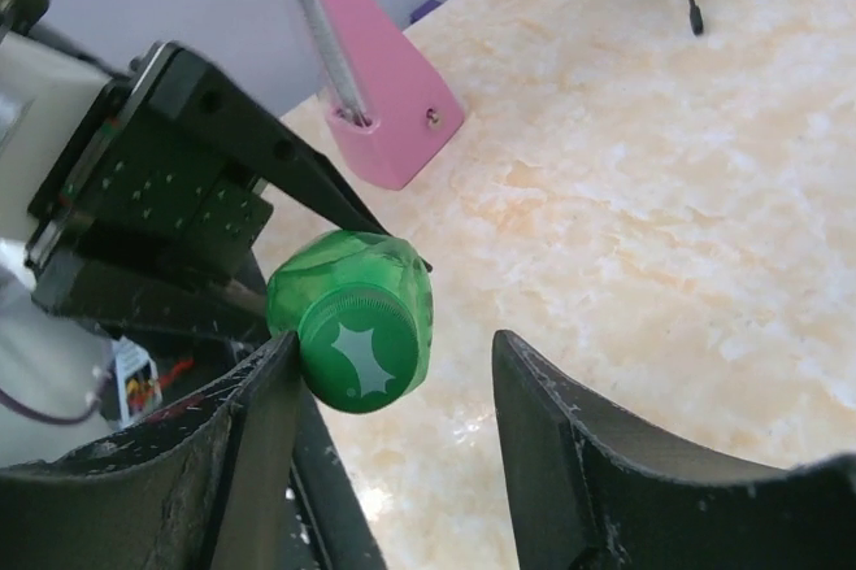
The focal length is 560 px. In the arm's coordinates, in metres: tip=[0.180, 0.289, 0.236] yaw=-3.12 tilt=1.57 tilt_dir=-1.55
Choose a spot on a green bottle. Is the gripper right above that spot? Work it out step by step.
Green bottle: pixel (350, 290)
Where the gripper would land: (398, 339)
Gap right in the picture ≈ -0.005 m
Gap up in the picture ≈ 0.004 m
Picture right, in the arm's axes = (cos(yaw), sin(yaw)) = (cos(-3.12), sin(-3.12)) = (-1.000, -0.022)
Picture up, in the arm's axes = (-sin(yaw), cos(yaw)) = (0.022, -1.000)
Move = gap right × picture right + gap up × picture up = -0.005 × (-1.000, -0.022) + 0.004 × (0.022, -1.000) = (0.005, -0.004) m
Goal = tip + move = (0.180, 0.289) + (0.005, -0.004) = (0.185, 0.285) m
Length of the move = √(0.005² + (-0.004)²) = 0.006 m
Lined up (within 0.02 m)? 0.006 < 0.02, so yes
